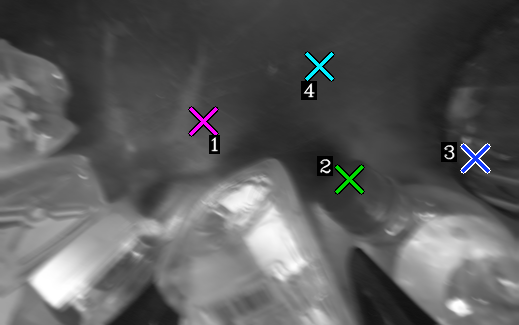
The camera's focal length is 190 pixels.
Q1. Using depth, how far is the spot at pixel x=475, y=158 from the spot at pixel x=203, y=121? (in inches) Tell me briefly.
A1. It comes to 5.6 in.

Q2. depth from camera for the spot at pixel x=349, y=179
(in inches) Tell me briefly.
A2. About 3.5 in.

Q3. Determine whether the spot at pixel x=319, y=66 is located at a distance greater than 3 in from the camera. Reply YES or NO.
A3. YES

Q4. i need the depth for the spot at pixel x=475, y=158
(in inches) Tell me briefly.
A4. The camera is 3.5 in from the spot at pixel x=475, y=158.

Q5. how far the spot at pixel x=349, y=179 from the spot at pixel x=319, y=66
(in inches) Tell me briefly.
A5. 2.3 in

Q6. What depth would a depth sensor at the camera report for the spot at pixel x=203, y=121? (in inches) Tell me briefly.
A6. That's 4.5 in.

